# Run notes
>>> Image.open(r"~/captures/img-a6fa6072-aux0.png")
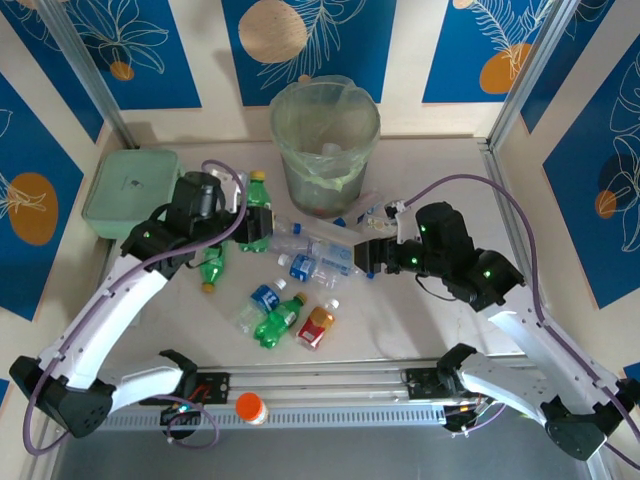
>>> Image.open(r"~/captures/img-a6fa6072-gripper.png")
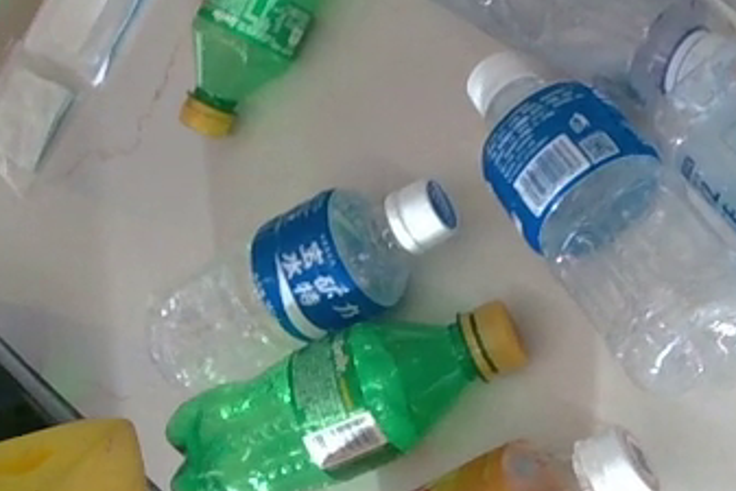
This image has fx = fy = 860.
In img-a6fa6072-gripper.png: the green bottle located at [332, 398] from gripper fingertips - 27 cm
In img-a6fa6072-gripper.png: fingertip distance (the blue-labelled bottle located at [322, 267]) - 29 cm
